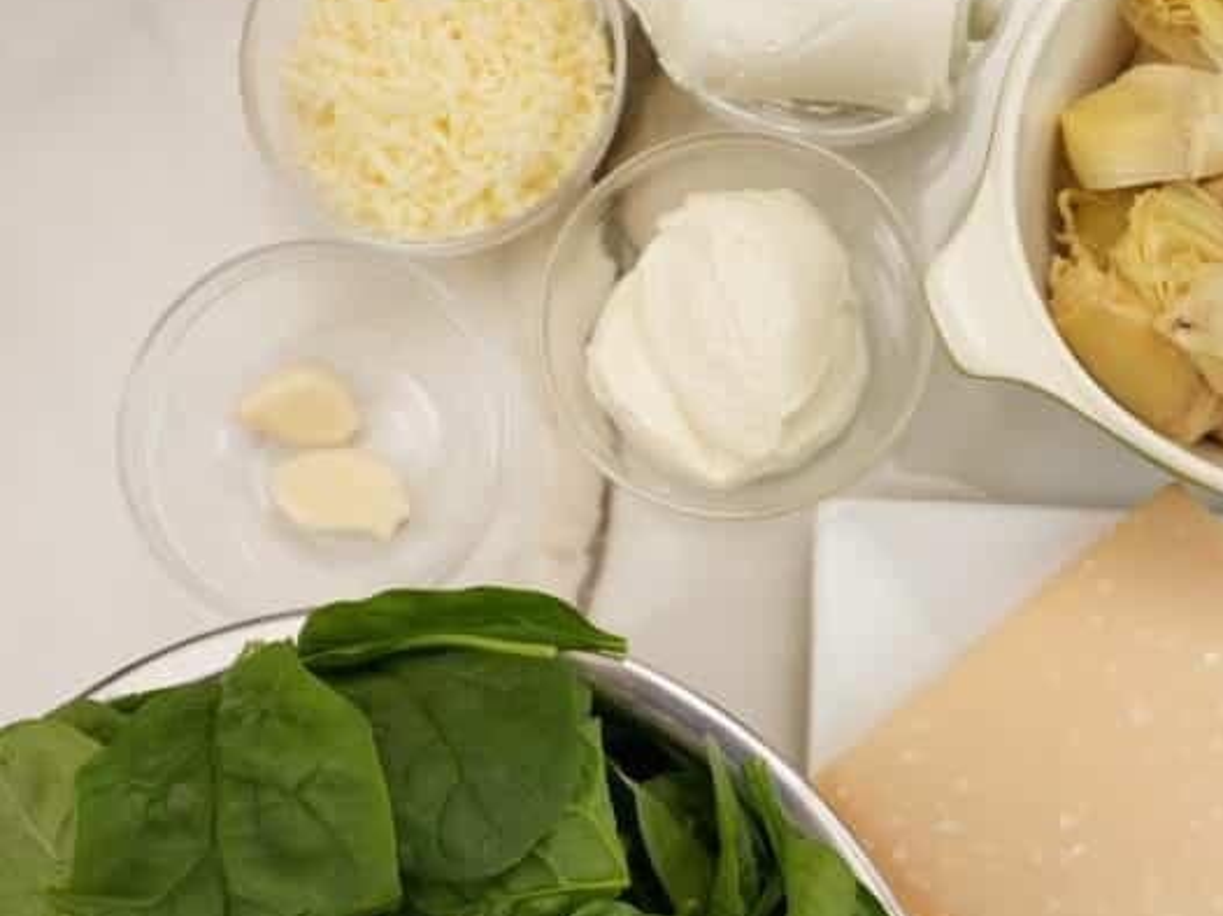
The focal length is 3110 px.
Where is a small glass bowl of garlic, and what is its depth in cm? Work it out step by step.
Location: (312, 428)
Endpoints: (122, 482), (508, 377)
Span in pixels = √((508 − 122)² + (482 − 377)²) = 400 px
Real span ≈ 9.1 cm
Distance = focal length × real span ÷ span in pixels = 3110 × 9.1 ÷ 400 = 70.8 cm
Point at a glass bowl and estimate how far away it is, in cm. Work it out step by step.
Location: (621, 245)
Endpoints: (556, 249), (926, 375)
Span in pixels = √((926 − 556)² + (375 − 249)²) = 391 px
Real span ≈ 8.9 cm
Distance = focal length × real span ÷ span in pixels = 3110 × 8.9 ÷ 391 = 70.8 cm
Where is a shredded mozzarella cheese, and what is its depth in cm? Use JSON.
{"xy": [445, 68], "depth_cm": 67.3}
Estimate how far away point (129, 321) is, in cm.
70.9
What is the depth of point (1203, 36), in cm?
63.1
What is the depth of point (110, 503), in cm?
70.5
